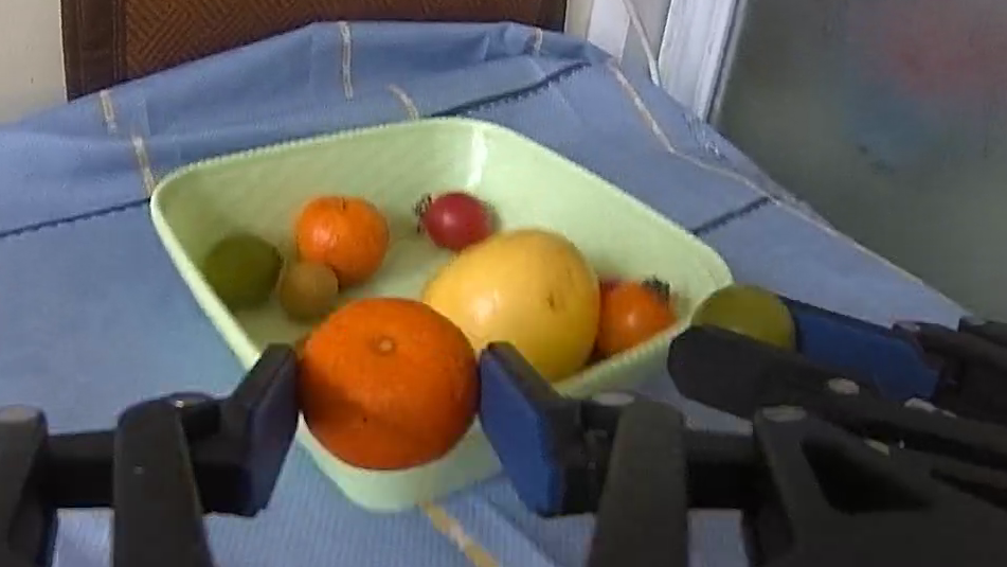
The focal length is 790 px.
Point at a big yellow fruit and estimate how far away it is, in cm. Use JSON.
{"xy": [524, 289], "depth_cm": 23.7}
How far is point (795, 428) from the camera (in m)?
0.088
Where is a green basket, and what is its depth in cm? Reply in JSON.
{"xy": [248, 193], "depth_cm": 31.6}
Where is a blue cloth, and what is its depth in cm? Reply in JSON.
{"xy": [18, 261], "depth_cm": 32.6}
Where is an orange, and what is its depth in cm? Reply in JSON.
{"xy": [389, 385], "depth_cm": 13.4}
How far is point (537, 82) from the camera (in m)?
0.504
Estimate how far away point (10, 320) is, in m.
0.286
